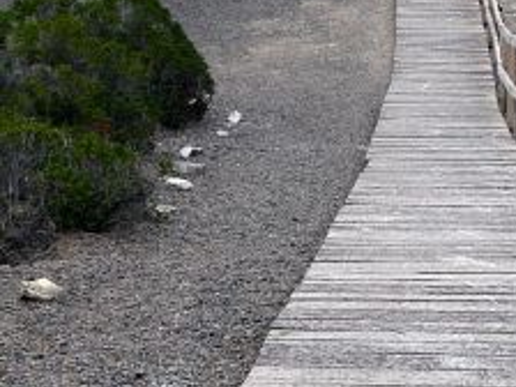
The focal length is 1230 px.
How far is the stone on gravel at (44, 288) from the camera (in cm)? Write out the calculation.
Edges: (19, 290), (63, 290)
Physical span: about 23.0 cm
Span in the image = 63 - 19 = 44 px
Distance = focal length * physical span / span in the image = 1230 * 23.0 / 44 = 643.0 cm
